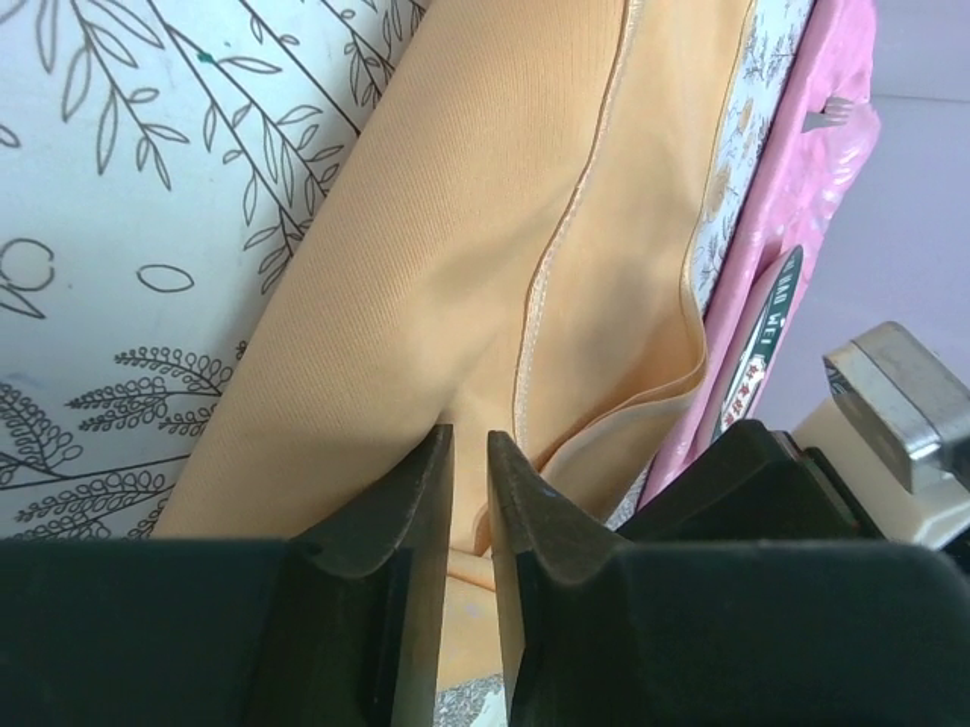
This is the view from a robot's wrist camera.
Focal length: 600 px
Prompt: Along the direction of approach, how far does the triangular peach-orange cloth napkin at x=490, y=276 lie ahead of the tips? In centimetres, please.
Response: 2.4 centimetres.

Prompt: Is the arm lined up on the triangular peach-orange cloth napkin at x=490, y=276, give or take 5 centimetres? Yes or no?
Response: Yes.

